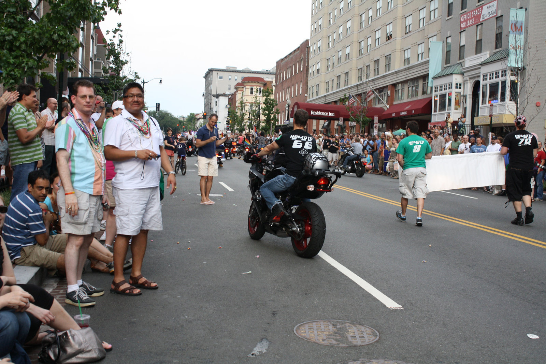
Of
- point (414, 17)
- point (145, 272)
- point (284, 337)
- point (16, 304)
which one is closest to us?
point (16, 304)

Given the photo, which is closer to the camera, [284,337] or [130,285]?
[284,337]

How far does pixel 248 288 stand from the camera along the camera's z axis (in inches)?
211

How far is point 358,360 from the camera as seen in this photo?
363 cm

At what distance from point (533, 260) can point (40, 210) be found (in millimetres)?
6336

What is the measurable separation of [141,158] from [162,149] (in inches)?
23.2

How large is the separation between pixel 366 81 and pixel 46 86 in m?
32.7

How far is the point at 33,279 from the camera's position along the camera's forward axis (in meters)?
5.04

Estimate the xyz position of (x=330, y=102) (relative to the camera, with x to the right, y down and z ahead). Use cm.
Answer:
(677, -938, 6012)

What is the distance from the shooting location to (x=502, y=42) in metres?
29.6

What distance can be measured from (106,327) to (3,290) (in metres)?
1.11

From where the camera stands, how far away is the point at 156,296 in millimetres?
5062

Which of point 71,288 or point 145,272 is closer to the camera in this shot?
point 71,288

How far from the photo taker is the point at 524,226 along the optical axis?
32.9 ft

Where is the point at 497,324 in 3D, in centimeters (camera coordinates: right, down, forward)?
(197, 126, 446)

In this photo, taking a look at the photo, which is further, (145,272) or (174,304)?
(145,272)

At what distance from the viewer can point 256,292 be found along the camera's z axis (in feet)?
17.1

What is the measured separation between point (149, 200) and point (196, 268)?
1.34m

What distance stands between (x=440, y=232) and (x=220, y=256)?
4.27 meters

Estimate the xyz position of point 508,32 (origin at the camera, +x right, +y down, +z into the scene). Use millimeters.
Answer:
(13345, -8477, 28797)

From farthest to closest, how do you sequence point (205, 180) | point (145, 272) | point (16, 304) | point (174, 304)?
1. point (205, 180)
2. point (145, 272)
3. point (174, 304)
4. point (16, 304)

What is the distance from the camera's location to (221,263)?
6.40m

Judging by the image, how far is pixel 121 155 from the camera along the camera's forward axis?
16.0ft
